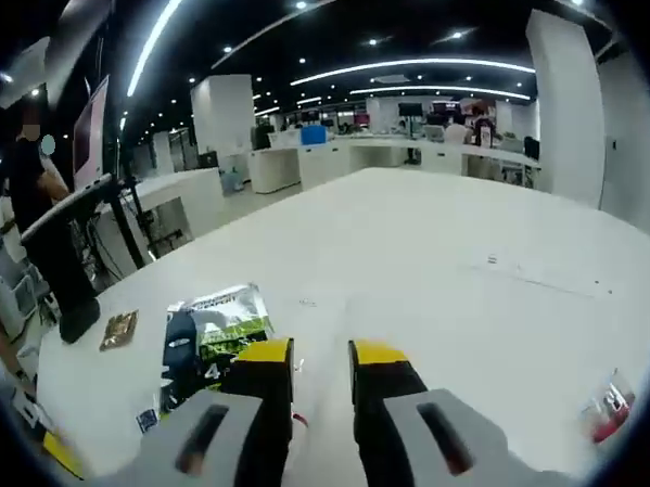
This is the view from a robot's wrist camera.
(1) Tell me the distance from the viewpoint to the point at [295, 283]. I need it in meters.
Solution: 0.259 meters, roughly.
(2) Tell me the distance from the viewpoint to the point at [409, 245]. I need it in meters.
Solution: 0.308 meters, roughly.
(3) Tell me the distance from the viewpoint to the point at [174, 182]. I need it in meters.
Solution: 1.442 meters, roughly.
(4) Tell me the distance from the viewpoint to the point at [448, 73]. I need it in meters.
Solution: 3.732 meters, roughly.
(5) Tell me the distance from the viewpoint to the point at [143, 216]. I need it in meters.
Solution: 1.116 meters, roughly.
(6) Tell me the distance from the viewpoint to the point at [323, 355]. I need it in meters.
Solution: 0.169 meters, roughly.
